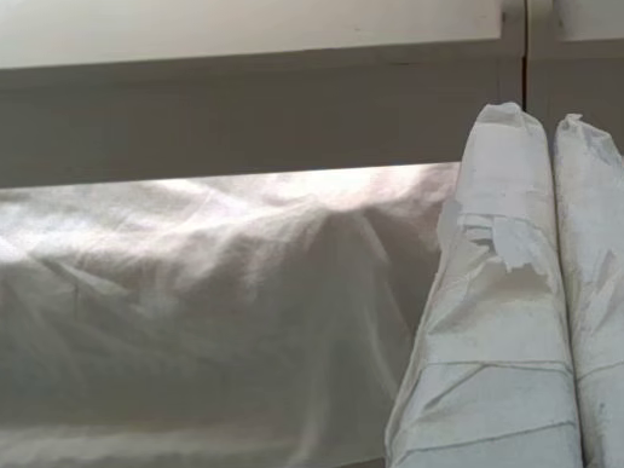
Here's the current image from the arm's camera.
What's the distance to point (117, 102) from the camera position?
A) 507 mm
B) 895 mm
A
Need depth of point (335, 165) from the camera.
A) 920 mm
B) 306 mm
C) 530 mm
C
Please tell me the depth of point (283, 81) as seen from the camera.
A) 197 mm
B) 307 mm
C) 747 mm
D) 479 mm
D
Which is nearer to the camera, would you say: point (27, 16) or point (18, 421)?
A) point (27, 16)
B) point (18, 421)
A
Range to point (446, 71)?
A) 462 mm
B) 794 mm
A
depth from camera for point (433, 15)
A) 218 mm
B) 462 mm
B
